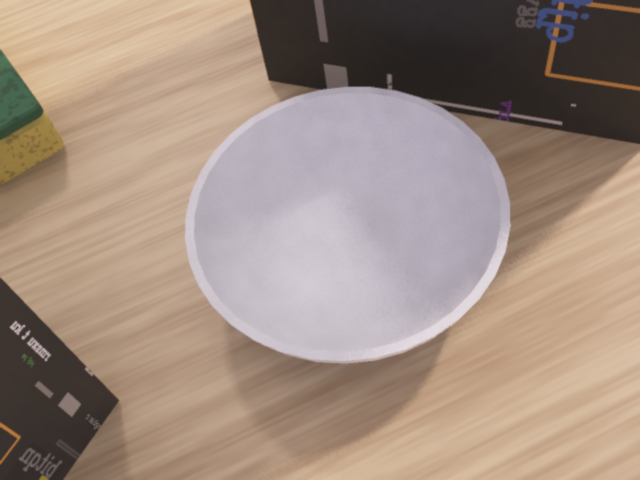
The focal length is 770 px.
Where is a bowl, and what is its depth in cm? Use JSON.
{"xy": [347, 224], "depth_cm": 28.3}
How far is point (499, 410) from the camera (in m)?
0.246
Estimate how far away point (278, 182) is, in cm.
28.9
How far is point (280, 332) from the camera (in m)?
0.251
